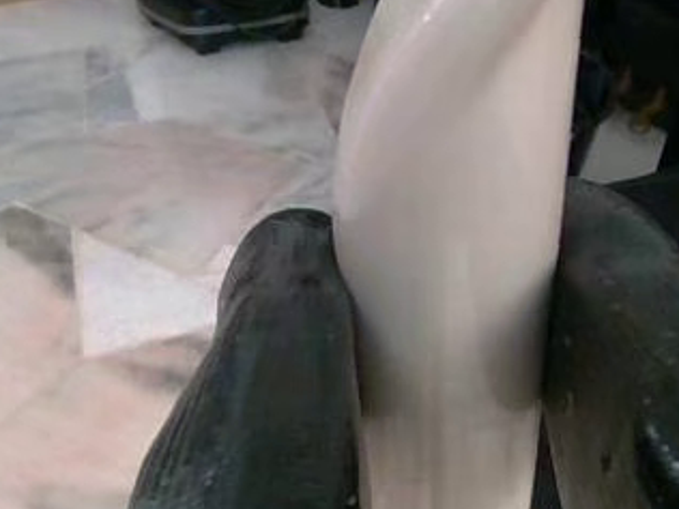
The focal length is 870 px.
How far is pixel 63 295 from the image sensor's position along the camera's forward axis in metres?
1.096

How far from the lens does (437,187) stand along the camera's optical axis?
0.072m

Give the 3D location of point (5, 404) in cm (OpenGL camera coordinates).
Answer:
(-36.8, -16.6, -96.0)

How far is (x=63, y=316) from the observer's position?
3.499 ft

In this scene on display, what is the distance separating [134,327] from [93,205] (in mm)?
262

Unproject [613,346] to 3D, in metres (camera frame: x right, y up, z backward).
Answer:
(0.022, -0.007, -0.069)

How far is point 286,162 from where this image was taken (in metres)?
1.340

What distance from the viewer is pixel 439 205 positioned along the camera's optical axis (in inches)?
2.88

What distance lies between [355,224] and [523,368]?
0.023 metres

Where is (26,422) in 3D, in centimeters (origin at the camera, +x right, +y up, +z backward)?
(-33.9, -18.1, -94.4)

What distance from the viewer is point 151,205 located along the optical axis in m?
1.246

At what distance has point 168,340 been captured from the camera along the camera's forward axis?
104.2 cm

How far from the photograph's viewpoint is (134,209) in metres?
1.236

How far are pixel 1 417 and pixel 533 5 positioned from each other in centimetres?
98.3

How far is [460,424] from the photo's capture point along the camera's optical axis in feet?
0.293
